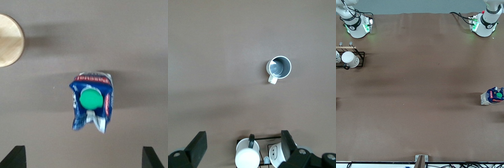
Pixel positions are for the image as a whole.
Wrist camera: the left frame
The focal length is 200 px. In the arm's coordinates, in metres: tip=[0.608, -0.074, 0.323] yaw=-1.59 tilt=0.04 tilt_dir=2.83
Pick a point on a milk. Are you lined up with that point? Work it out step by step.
Milk: at (92, 101)
Spot straight below the gripper: (90, 114)
Offset right in the picture ≈ 0.004 m
Offset up in the picture ≈ 0.020 m
Picture right, in the arm's axes = (cos(yaw), sin(yaw)) = (cos(-1.59), sin(-1.59)) = (-0.019, -1.000)
Picture up, in the arm's axes = (-sin(yaw), cos(yaw)) = (1.000, -0.019)
Move = offset right * picture right + offset up * picture up = 0.004 * (-0.019, -1.000) + 0.020 * (1.000, -0.019) = (0.020, -0.004) m
New position = tip + move = (0.608, -0.074) + (0.020, -0.004) = (0.628, -0.078) m
Length of the move = sqrt(0.020^2 + (-0.004)^2) = 0.02040 m
Lined up (within 0.02 m)? 0.02040 >= 0.02, so no
